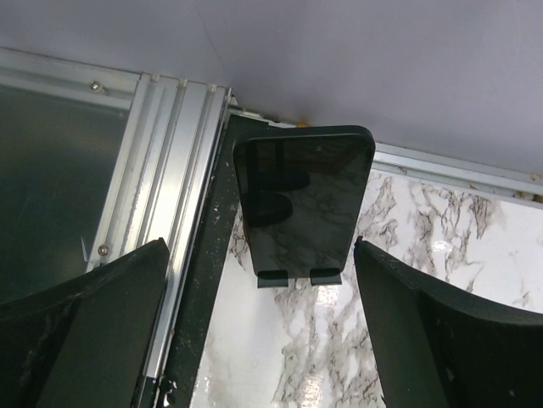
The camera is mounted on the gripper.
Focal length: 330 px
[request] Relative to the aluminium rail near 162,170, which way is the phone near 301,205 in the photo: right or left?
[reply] right
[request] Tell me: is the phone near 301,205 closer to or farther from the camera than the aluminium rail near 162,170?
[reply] closer
